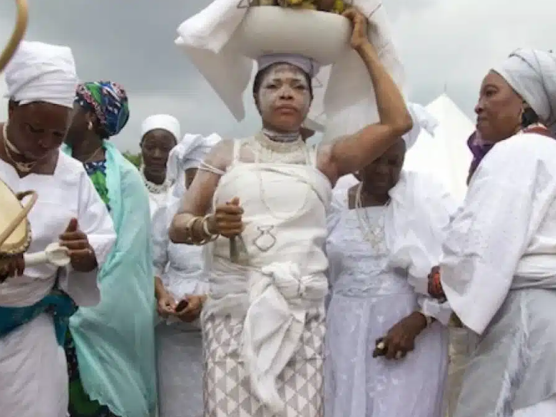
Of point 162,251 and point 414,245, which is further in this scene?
point 162,251

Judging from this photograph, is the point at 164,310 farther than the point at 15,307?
Yes

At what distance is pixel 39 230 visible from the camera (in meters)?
4.44

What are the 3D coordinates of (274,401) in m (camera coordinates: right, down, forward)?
(-0.01, 0.79, 4.05)

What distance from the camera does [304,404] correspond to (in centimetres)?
417

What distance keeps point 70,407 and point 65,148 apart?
148cm

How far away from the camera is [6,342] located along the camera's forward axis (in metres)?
4.39

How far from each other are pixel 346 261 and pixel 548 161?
1.76 metres

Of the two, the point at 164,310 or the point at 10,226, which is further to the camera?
the point at 164,310

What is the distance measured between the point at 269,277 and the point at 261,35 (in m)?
1.12

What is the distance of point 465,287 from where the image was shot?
412 cm

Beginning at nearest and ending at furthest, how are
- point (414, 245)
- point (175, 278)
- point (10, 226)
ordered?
1. point (10, 226)
2. point (414, 245)
3. point (175, 278)

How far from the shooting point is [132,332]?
225 inches

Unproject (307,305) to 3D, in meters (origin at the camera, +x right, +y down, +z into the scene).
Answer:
(0.13, 0.42, 4.30)

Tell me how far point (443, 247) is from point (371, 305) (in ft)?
4.35

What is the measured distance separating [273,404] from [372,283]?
1647 millimetres

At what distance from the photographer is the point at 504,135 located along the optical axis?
181 inches

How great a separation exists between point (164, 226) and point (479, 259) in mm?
3151

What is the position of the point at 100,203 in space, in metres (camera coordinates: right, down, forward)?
(-0.86, -0.03, 4.80)

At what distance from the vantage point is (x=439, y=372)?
18.2 ft

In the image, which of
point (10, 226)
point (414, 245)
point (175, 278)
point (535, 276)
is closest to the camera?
point (10, 226)

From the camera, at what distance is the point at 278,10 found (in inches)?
174

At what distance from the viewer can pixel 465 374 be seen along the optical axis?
4261 mm
